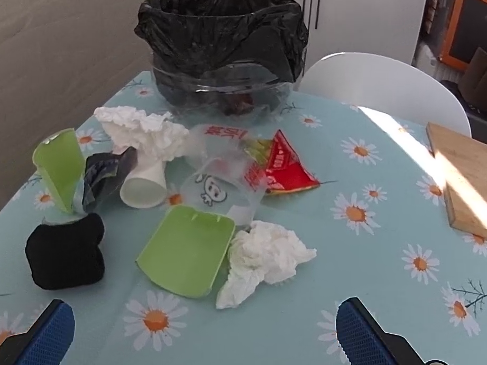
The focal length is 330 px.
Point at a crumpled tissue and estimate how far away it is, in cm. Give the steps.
Pixel: (263, 262)
Edges: (240, 230), (268, 284)
Size in pixels = sqrt((268 - 240)**2 + (284 - 230)**2) = 61 px
Real size ~ 5.9 cm
Depth = focal length * real size / size in pixels = 330 * 5.9 / 61 = 31.9 cm
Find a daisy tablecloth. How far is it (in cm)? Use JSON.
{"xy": [255, 362], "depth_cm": 26.0}
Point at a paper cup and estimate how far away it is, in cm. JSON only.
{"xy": [144, 185], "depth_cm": 35.3}
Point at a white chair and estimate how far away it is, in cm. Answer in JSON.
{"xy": [377, 81], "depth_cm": 56.9}
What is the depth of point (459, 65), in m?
0.83
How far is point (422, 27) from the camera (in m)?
1.01
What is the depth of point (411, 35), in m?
1.03
